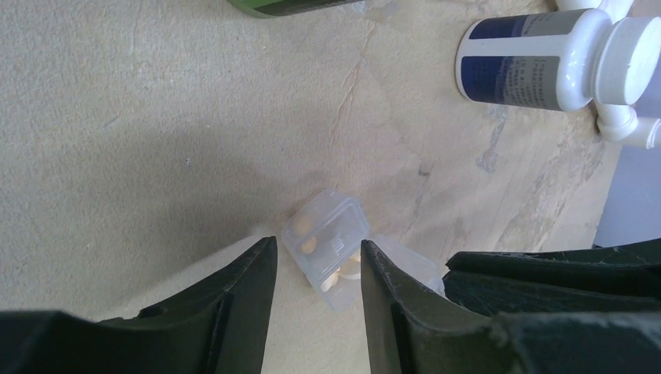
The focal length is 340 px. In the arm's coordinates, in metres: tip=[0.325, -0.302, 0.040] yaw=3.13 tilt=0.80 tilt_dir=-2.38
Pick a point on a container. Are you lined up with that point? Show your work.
Container: at (556, 60)
Where the gripper would land if lowered vertically: (307, 236)
Gap right in the picture: about 0.118 m
Gap up in the picture: about 0.079 m
Picture right, in the arm's axes = (cos(yaw), sin(yaw)) = (cos(3.13), sin(3.13)) = (-1.000, 0.012)
Picture up, in the arm's axes = (-sin(yaw), cos(yaw)) = (-0.012, -1.000)
Move = gap right * picture right + gap up * picture up = 0.118 * (-1.000, 0.012) + 0.079 * (-0.012, -1.000) = (-0.119, -0.078) m
Goal = tip + move = (0.325, -0.302) + (-0.119, -0.078) = (0.206, -0.380) m
Length of the move = sqrt((-0.119)^2 + (-0.078)^2) = 0.142 m
Lined up (within 0.02 m)? 0.142 >= 0.02, so no
